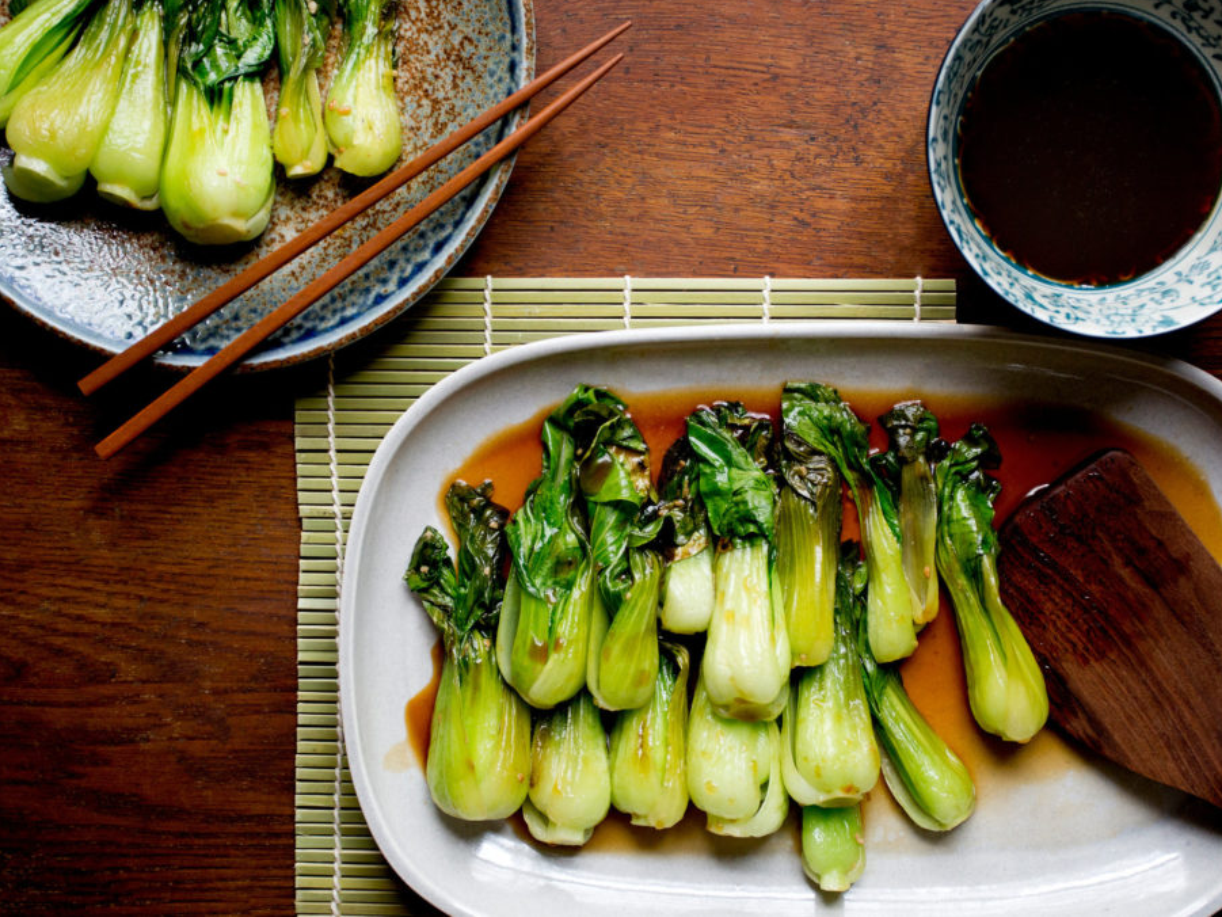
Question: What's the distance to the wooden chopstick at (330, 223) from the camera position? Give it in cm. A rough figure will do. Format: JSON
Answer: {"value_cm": 36}

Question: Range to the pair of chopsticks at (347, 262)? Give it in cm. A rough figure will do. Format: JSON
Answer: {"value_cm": 36}

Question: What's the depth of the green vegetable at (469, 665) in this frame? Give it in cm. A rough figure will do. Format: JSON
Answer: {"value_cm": 37}

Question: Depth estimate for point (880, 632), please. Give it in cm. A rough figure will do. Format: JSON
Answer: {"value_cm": 37}

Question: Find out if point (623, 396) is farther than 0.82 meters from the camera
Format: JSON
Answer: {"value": false}

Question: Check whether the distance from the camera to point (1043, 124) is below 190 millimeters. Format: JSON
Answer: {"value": false}

